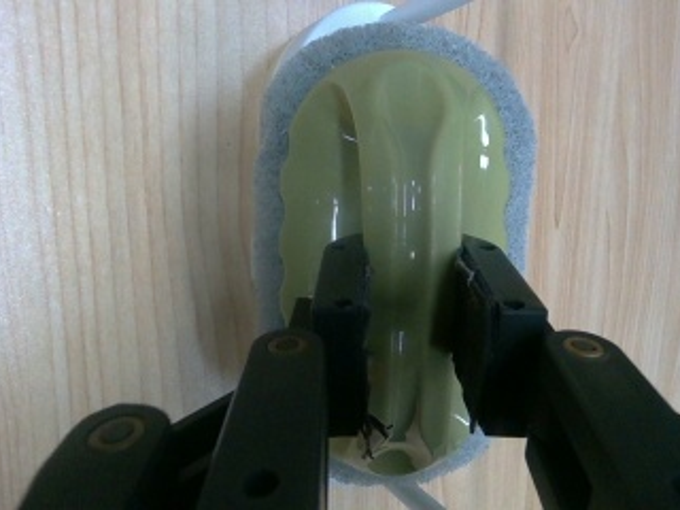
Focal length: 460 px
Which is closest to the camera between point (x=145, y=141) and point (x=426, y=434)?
point (x=426, y=434)
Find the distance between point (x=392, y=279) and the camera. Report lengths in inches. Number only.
3.7
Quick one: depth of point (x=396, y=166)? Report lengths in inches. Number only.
3.6
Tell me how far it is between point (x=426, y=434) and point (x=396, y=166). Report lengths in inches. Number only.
2.3
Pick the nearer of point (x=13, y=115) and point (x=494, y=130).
point (x=494, y=130)
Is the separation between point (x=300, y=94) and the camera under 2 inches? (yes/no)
No
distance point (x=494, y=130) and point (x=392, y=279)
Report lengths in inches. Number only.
1.7
